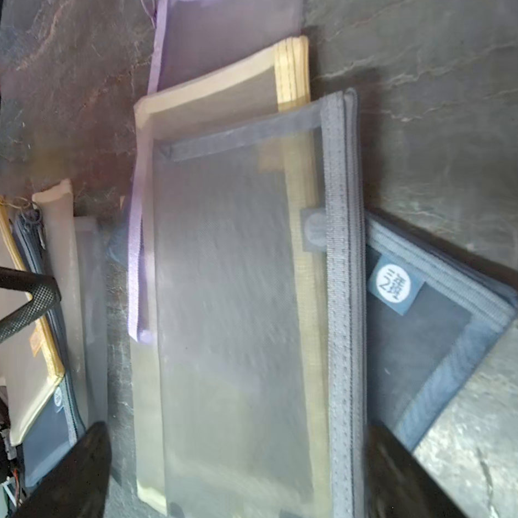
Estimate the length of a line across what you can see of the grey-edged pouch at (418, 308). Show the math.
Physical span ≈ 7.5 cm
Edge pixels: (368, 405), (447, 255)
Span in the image = √((447 - 368)² + (405 - 255)²) = 170 px
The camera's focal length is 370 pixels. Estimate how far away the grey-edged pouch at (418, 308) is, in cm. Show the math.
Depth = focal length × physical span / span in the image = 370 × 7.5 / 170 = 16.3 cm
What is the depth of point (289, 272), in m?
0.193
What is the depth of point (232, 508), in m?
0.236
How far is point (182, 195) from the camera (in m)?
0.234
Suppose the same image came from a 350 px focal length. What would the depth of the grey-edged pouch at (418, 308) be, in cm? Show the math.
Depth = focal length × physical span / span in the image = 350 × 7.5 / 170 = 15.4 cm
